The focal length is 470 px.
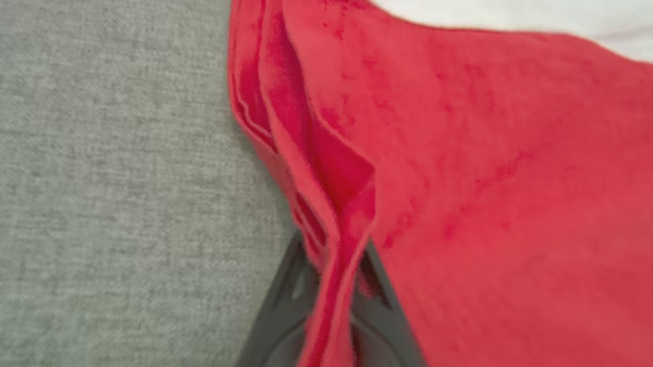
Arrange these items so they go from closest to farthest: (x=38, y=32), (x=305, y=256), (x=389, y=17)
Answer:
1. (x=305, y=256)
2. (x=38, y=32)
3. (x=389, y=17)

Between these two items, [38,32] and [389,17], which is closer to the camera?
[38,32]

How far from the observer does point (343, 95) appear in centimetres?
11.7

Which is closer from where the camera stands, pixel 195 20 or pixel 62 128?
pixel 62 128

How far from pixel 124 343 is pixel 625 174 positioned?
0.130 meters

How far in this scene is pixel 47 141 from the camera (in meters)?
0.100

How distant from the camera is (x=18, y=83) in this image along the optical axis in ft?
0.343

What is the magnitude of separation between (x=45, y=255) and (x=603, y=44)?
15.4 cm

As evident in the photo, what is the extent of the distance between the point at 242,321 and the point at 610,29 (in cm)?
13.2

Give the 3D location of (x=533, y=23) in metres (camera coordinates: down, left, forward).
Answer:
(-0.046, -0.059, 0.138)

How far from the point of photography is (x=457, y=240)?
108mm

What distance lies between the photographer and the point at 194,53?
0.120 m

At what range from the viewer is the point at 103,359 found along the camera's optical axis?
0.277 ft

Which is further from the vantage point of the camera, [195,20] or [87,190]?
[195,20]

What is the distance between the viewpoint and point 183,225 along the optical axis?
99 millimetres

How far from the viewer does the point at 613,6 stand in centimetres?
14.1

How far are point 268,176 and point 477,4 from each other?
81mm

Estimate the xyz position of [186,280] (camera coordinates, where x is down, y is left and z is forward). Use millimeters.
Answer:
(20, 28, 94)

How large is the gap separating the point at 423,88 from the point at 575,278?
2.33 inches

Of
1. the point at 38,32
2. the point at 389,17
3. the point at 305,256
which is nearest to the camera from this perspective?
the point at 305,256

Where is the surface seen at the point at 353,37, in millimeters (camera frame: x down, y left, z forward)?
(-39, -7, 127)

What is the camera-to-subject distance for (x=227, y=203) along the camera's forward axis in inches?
4.06
